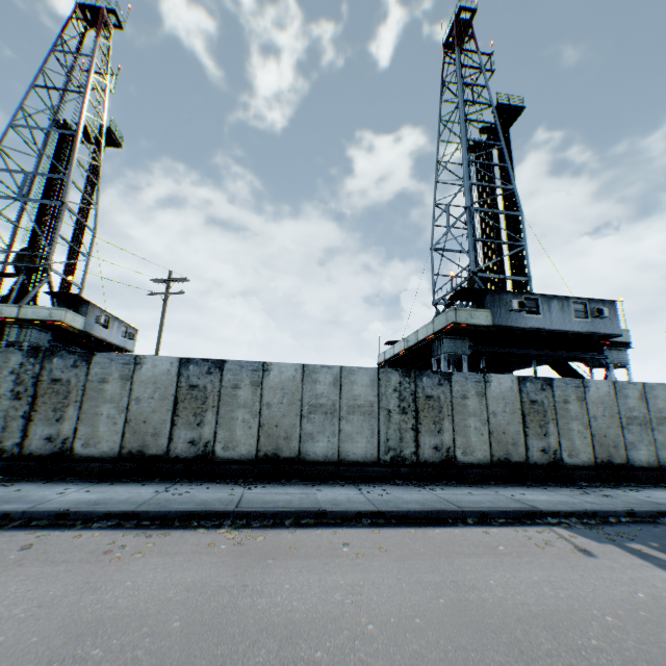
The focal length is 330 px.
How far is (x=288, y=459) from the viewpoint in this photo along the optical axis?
974 centimetres

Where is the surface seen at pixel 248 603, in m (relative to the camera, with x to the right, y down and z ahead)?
(-0.94, 3.00, 3.70)

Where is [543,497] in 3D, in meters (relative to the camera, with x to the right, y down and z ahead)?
(5.44, 4.26, 8.60)

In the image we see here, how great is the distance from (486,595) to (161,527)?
17.6 ft

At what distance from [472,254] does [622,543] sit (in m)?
17.7

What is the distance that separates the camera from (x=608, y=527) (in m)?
6.98

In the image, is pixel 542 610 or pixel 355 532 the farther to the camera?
pixel 355 532

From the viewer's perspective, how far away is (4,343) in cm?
1723

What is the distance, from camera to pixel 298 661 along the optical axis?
2.85 metres

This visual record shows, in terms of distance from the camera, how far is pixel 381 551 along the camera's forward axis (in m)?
5.29

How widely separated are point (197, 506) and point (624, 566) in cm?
734

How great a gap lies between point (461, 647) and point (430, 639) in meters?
0.28

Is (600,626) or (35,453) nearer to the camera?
(600,626)

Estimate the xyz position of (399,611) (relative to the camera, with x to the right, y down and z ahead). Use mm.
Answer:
(722, 3043, 3641)

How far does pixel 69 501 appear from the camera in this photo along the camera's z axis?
6.78m

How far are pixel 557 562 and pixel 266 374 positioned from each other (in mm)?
7835

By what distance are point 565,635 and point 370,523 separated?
3746 mm

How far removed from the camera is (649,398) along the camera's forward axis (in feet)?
39.1

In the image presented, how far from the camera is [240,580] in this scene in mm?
4207

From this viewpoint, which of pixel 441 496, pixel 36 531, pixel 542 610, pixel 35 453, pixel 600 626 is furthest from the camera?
pixel 35 453

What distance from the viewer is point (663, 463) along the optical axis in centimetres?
1138

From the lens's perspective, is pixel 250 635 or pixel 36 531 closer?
pixel 250 635

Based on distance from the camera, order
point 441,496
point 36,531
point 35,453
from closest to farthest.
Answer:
point 36,531
point 441,496
point 35,453
